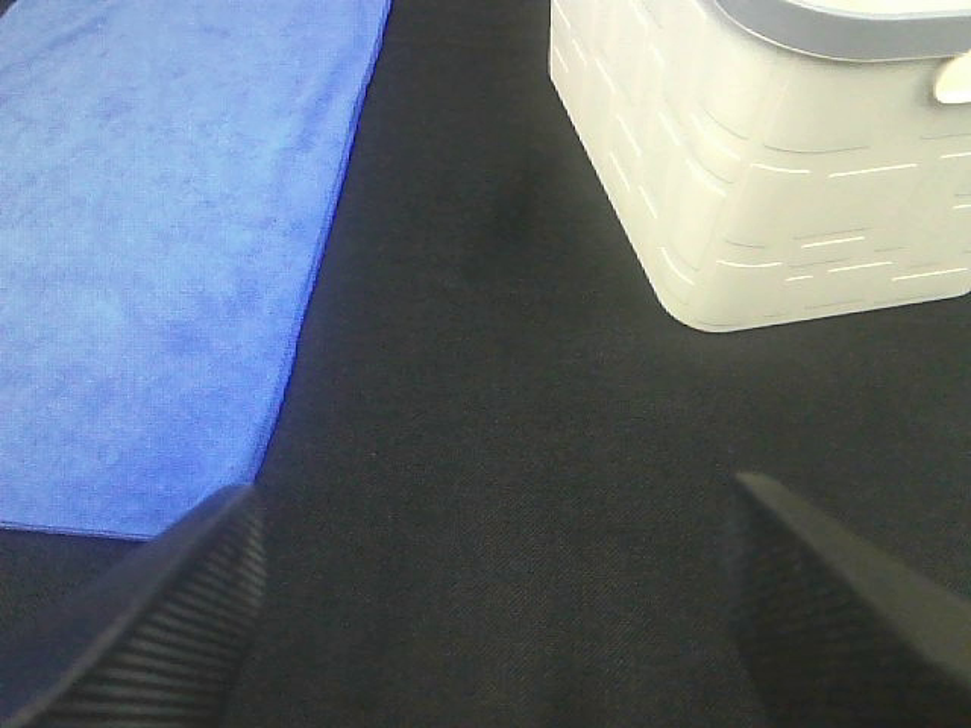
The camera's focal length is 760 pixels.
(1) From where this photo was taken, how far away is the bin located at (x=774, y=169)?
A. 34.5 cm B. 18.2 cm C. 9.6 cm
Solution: A
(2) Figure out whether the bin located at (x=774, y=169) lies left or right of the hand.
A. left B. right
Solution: B
